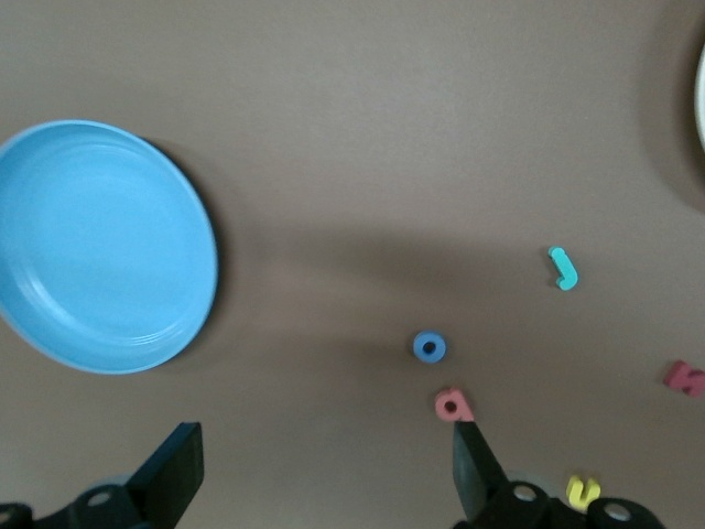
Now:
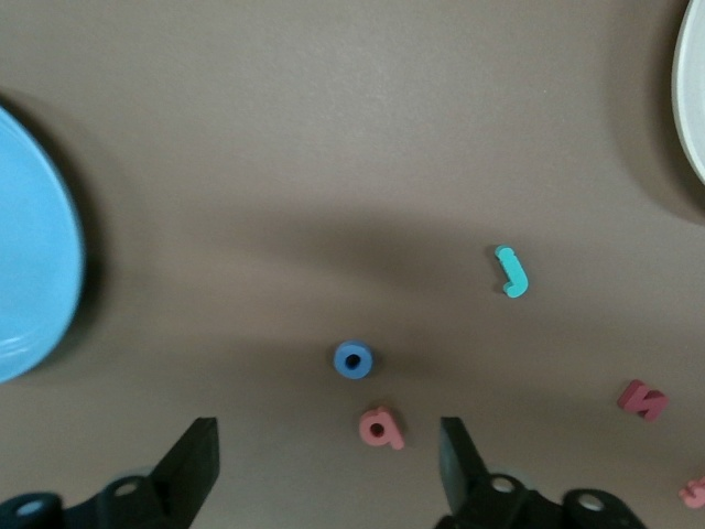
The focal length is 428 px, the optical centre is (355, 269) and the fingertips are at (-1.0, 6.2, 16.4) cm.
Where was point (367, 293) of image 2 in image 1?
[441, 290]
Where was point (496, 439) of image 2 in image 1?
[553, 413]
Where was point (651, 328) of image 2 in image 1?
[691, 314]
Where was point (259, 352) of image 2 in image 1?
[350, 342]
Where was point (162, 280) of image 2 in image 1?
[273, 283]
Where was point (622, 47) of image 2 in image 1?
[651, 79]
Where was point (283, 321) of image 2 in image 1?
[371, 315]
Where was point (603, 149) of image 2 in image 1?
[638, 162]
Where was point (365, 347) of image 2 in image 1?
[439, 335]
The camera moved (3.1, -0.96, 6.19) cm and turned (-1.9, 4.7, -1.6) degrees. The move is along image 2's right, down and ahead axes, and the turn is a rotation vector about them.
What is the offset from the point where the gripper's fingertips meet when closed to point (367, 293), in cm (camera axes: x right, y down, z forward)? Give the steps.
Same point in image 1: (441, 290)
Lens distortion: small
Without the rotation = (441, 290) rotated by (1.9, -4.7, 1.6) degrees = (404, 277)
Disparity in x = 404 − 367 = 37 px
Pixels from centre = 404 − 355 = 49 px
Depth = (focal length × move right − pixels from centre × move ahead) / disparity = (428 × 3.1 − 49 × 6.19) / 37 = (1326.8 − 303.31) / 37 = 1023.49 / 37 = 27.7 cm
Right of the camera = (x − centre x) × depth / focal length = (367 − 355) × 27.7 / 428 = 0.8 cm
Down from the camera = (y − centre y) × depth / focal length = (293 − 269) × 27.7 / 428 = 1.6 cm
From the fingertips = (right, down, depth) − fingertips = (0.8, 1.6, 27.7) − (-1.0, 6.2, 16.4) = (1.8, -4.6, 11.3) cm
Is that point where the fingertips would close? no
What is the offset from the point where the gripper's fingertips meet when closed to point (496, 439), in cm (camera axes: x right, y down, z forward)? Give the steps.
Same point in image 1: (553, 413)
Lens distortion: small
Without the rotation = (553, 413) rotated by (1.9, -4.7, 1.6) degrees = (506, 398)
Disparity in y = 398 − 439 = -41 px
Pixels from centre = 398 − 269 = 129 px
Depth = (focal length × move down − pixels from centre × move ahead) / disparity = (428 × (-0.96) − 129 × 6.19) / (-41) = (-410.88 − 798.51) / (-41) = -1209.39 / (-41) = 29.5 cm
Right of the camera = (x − centre x) × depth / focal length = (496 − 355) × 29.5 / 428 = 9.7 cm
Down from the camera = (y − centre y) × depth / focal length = (439 − 269) × 29.5 / 428 = 11.7 cm
From the fingertips = (right, down, depth) − fingertips = (9.7, 11.7, 29.5) − (-1.0, 6.2, 16.4) = (10.7, 5.5, 13.1) cm
Is that point where the fingertips would close? no
